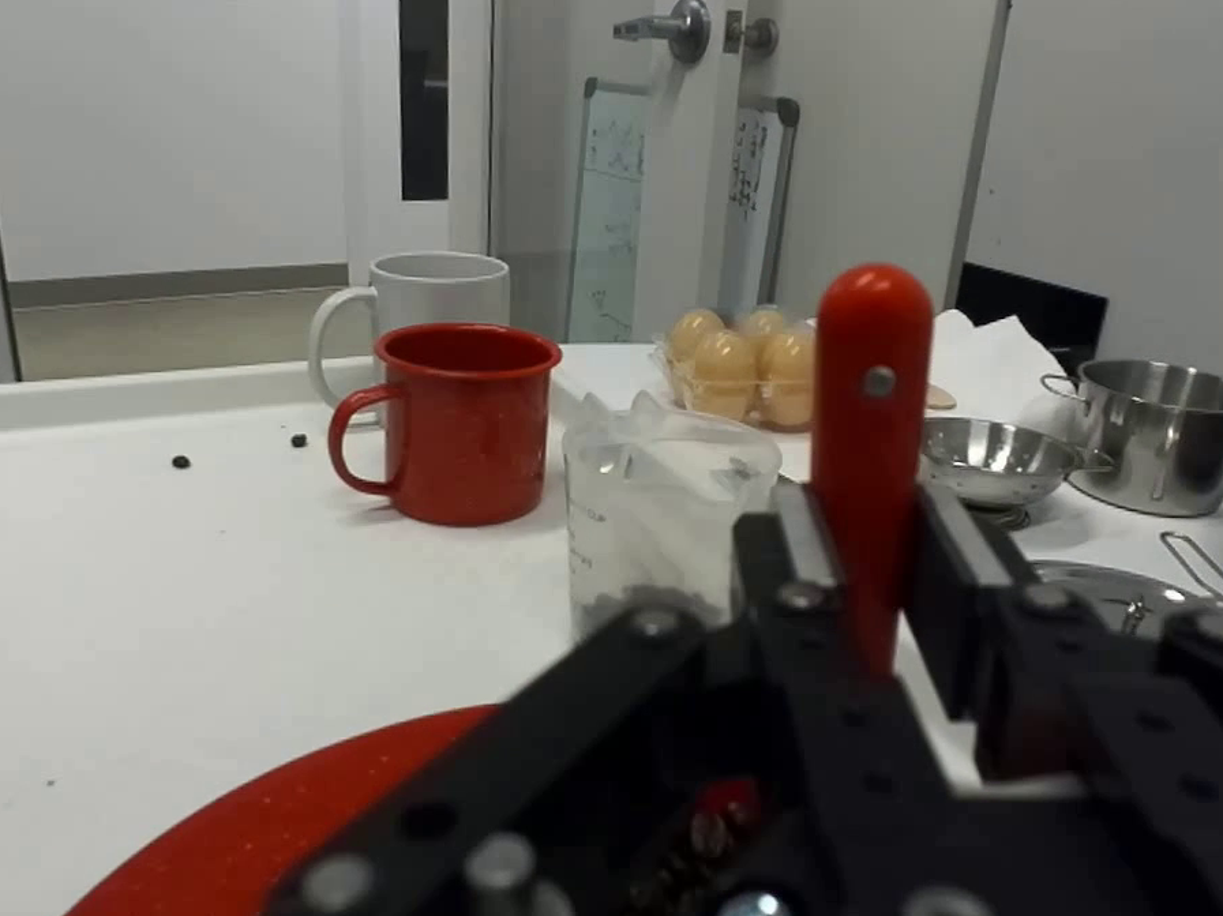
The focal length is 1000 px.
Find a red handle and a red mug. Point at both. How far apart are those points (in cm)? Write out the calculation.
Red handle: pixel (379, 393), depth ≈ 46.2 cm
Red mug: pixel (464, 386), depth ≈ 44.9 cm
Gap across the image ≈ 4.2 cm
Depth gap = 46.2 − 44.9 = 1.3 cm
Total distance = √(gap across the image² + depth gap²) = √(4.2² + 1.3²) = 4.4 cm
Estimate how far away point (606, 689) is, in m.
0.11
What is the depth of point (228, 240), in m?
3.10
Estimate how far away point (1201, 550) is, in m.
0.51
